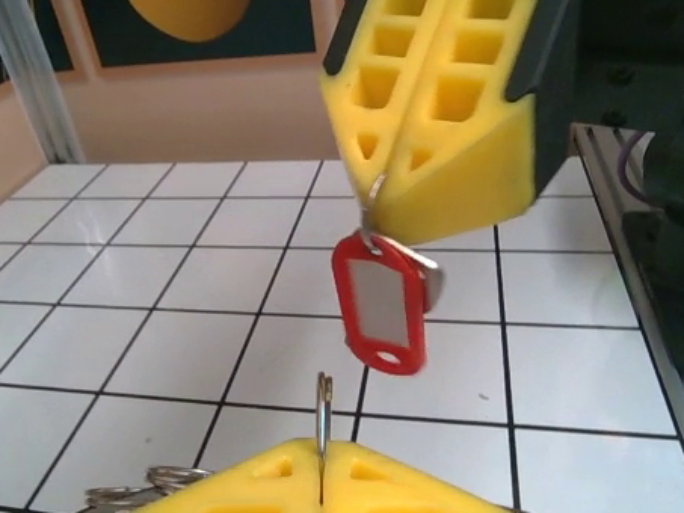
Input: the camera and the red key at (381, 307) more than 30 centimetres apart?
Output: No
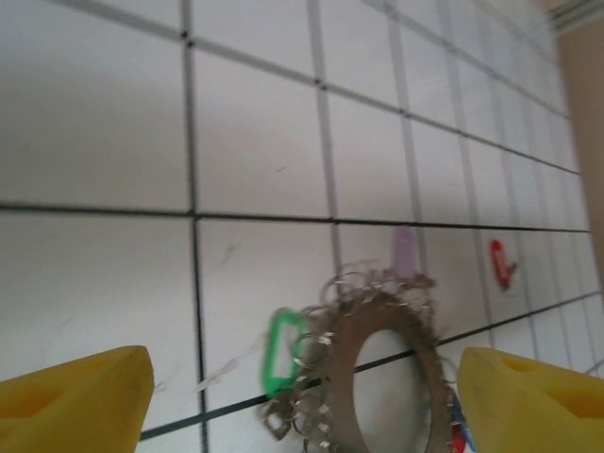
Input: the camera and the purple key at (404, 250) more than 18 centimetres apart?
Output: Yes
